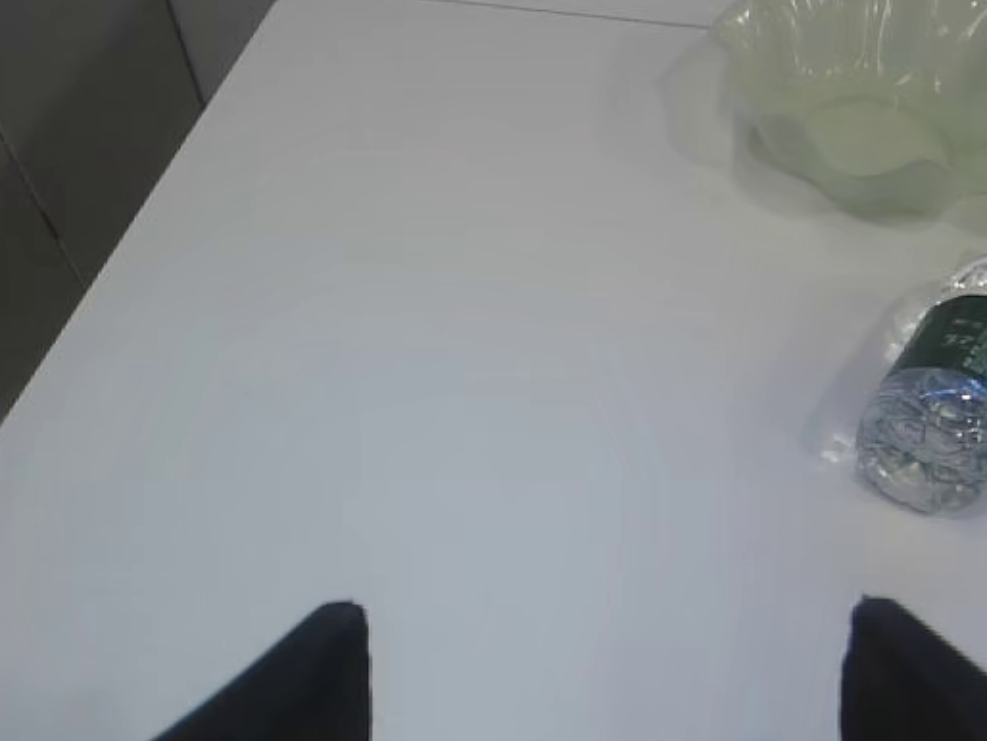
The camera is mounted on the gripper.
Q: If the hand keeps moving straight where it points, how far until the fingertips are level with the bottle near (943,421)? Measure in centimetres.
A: 24.8 cm
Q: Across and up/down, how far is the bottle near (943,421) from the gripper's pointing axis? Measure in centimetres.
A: 13.6 cm right, 6.2 cm down
